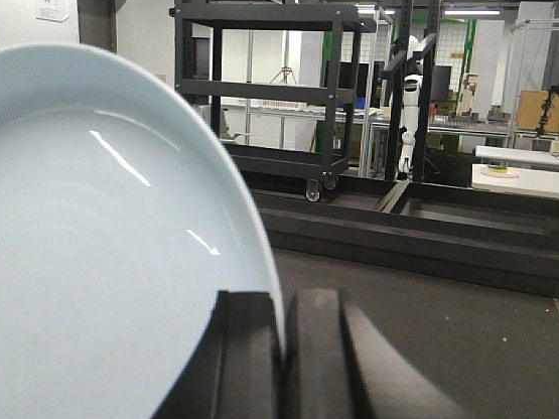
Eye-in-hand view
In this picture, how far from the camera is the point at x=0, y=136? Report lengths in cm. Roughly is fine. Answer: 18
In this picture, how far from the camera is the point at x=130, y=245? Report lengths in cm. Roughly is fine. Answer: 16
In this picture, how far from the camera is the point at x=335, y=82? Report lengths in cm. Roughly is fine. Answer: 172
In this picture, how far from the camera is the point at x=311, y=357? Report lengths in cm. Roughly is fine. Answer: 9
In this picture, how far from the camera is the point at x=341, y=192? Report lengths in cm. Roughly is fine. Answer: 199
